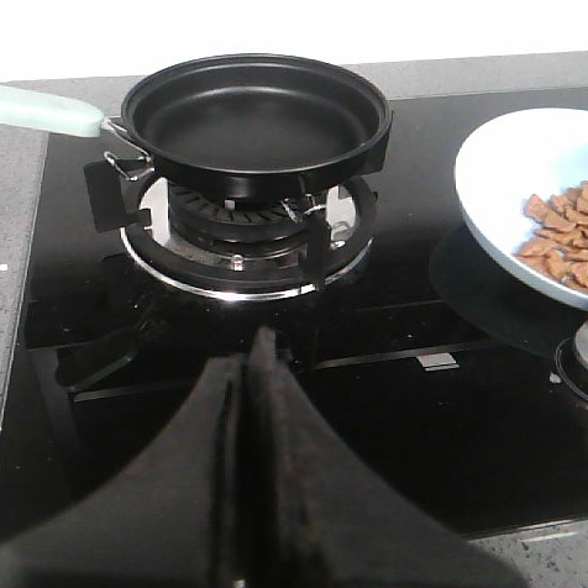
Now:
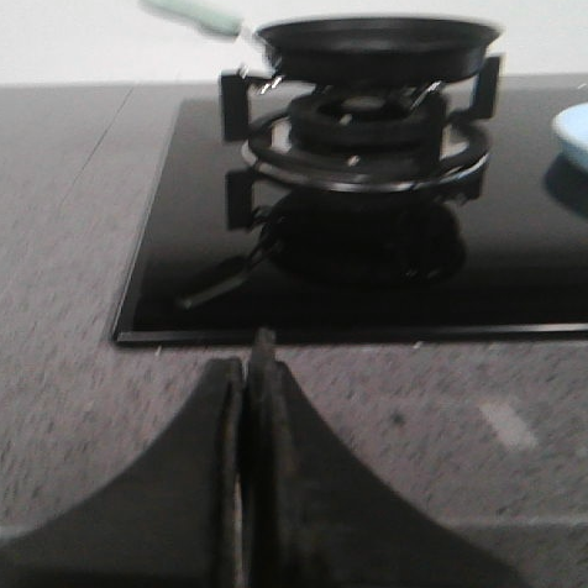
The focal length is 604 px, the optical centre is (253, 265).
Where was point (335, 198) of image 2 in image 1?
[218, 313]
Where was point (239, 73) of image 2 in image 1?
[107, 160]
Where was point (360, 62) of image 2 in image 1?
[235, 183]
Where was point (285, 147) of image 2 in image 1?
[165, 232]
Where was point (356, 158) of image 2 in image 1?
[239, 259]
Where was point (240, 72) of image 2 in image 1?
[108, 159]
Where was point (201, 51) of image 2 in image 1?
[70, 46]
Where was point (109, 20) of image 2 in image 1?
out of view
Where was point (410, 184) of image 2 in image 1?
[295, 292]
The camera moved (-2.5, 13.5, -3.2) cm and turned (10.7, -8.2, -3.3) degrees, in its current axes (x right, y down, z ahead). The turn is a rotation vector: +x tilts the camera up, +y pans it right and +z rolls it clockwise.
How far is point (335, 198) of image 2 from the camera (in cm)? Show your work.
Same point in image 1: (218, 313)
Lens distortion: small
With the camera's turn undone = (218, 313) rotated by (-10.7, 8.2, 3.3) degrees = (299, 430)
Disparity in y = 430 - 198 = 232 px
Pixels from centre = 430 - 265 = 165 px
Depth = (focal length * move down - pixels from centre * move ahead) / disparity = (604 * 13.5 - 165 * (-3.2)) / 232 = (8154 - (-528)) / 232 = 8682 / 232 = 37.4 cm
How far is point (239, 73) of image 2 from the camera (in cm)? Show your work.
Same point in image 1: (107, 160)
Lens distortion: small
With the camera's turn undone = (107, 160) rotated by (-10.7, 8.2, 3.3) degrees = (201, 270)
Disparity in y = 270 - 73 = 197 px
Pixels from centre = 270 - 265 = 5 px
Depth = (focal length * move down - pixels from centre * move ahead) / disparity = (604 * 13.5 - 5 * (-3.2)) / 197 = (8154 - (-16)) / 197 = 8170 / 197 = 41.5 cm
